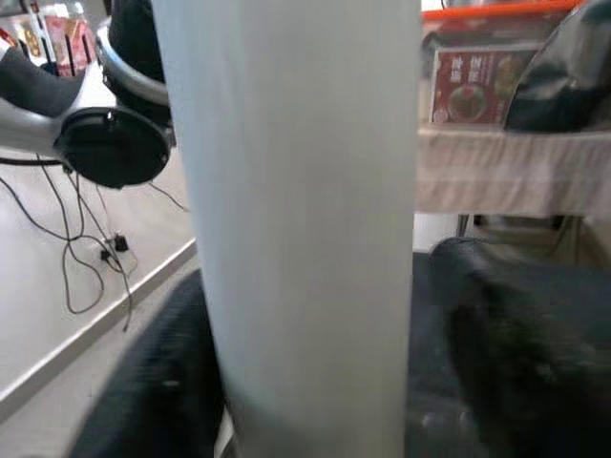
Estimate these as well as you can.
Operator: Not the pixel distance, the real one: how far is the spot at x=394, y=362 from the spot at x=163, y=347?
(1) 7.9 centimeters (2) 1.8 centimeters (3) 3.8 centimeters (4) 16.5 centimeters
Robot: (3) 3.8 centimeters
Operator: what is distance of the spot at x=473, y=142 to the camera
(1) 39.6 centimeters (2) 84.4 centimeters
Robot: (2) 84.4 centimeters
Operator: At what distance from the camera does the spot at x=382, y=186 appear?
(1) 5.5 centimeters (2) 11.3 centimeters
Robot: (1) 5.5 centimeters
Operator: What's the range from the camera to the spot at x=363, y=338?
(1) 6.1 centimeters (2) 2.8 centimeters
Robot: (1) 6.1 centimeters
Operator: The spot at x=189, y=138 — depth?
(1) 13.0 centimeters (2) 5.7 centimeters (3) 8.6 centimeters
Robot: (2) 5.7 centimeters
